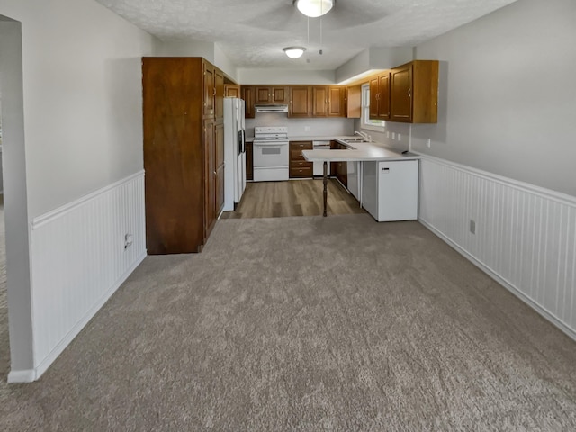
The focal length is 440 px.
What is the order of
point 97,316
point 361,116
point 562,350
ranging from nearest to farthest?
point 562,350 < point 97,316 < point 361,116

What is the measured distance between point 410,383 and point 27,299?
209 cm

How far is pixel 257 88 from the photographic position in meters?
9.30

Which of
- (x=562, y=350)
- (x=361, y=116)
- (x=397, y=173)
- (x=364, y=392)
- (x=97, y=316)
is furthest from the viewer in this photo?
(x=361, y=116)

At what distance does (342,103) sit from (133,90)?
6197mm

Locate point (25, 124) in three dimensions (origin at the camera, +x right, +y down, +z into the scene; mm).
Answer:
(-1360, -473, 2277)

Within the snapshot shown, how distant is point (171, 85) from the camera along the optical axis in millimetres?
4344

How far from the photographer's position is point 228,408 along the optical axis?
2113 millimetres

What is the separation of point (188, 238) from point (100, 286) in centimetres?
139

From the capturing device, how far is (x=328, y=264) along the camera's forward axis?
14.0 ft

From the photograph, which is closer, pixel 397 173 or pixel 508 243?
pixel 508 243

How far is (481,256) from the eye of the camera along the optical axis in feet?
13.5

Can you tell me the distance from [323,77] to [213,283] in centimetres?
679

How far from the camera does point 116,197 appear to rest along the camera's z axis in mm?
3664

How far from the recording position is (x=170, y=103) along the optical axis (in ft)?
14.3

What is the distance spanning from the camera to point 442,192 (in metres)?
5.05

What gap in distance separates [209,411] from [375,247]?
9.98 feet

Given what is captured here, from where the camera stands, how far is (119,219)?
148 inches

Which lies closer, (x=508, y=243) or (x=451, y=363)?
(x=451, y=363)

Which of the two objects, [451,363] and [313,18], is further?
[313,18]

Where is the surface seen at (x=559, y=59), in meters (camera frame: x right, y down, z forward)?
(1.85, -1.06, 2.99)

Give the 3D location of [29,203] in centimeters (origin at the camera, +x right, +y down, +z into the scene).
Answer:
(-137, -6, 233)

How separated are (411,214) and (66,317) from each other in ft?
14.5
